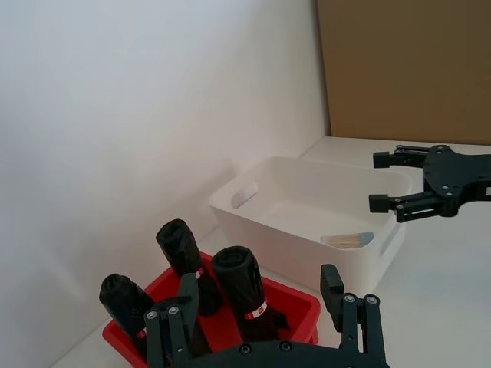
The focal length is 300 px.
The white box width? 307 mm.
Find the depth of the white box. 659 mm.
